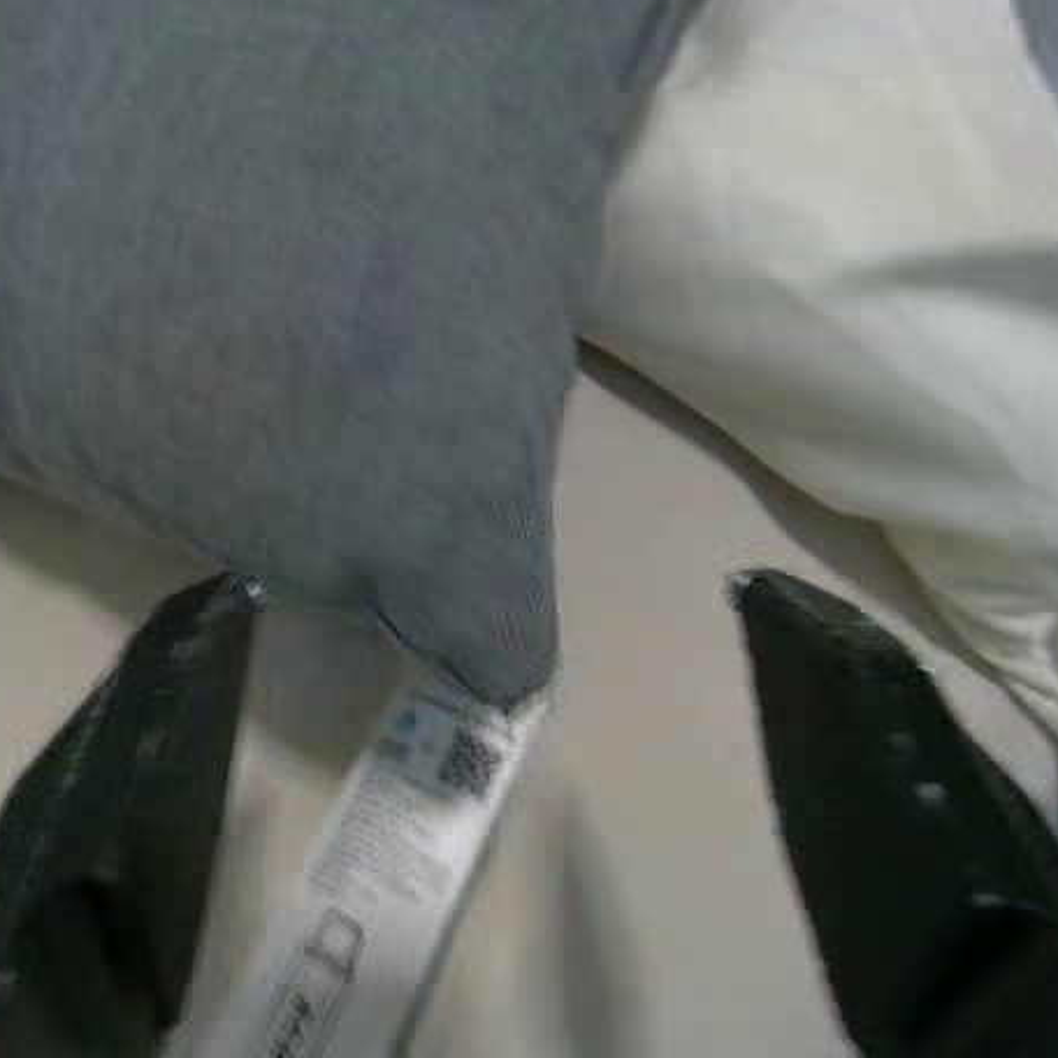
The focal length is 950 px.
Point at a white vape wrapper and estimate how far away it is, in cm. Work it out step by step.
Pixel: (339, 975)
Edges: (319, 847), (449, 928)
Apparent size = sqrt((449 - 319)^2 + (928 - 847)^2) = 153 px
True size ≈ 2.9 cm
Depth = focal length * true size / apparent size = 950 * 2.9 / 153 = 18.0 cm
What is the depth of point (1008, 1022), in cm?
6.5
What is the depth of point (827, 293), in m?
0.207
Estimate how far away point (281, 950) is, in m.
0.177
